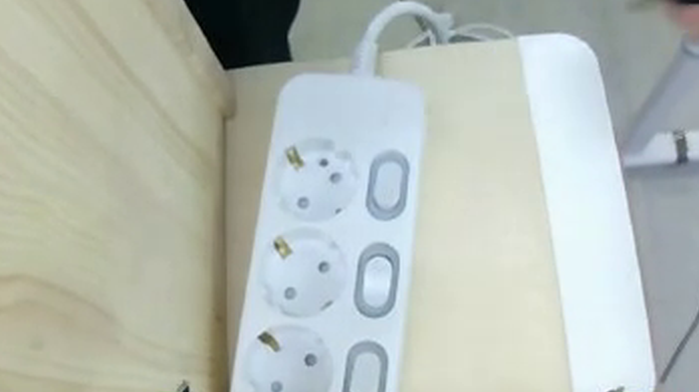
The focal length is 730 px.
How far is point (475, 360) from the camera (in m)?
0.33
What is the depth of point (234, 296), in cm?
34.7
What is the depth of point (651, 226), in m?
1.31
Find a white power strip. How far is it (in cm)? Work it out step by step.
Pixel: (324, 306)
Endpoints: (251, 263), (409, 282)
Span in pixels = sqrt((409 - 251)^2 + (282 - 263)^2) = 159 px
Physical span ≈ 7.0 cm
Depth = focal length * physical span / span in pixels = 730 * 7.0 / 159 = 32.1 cm
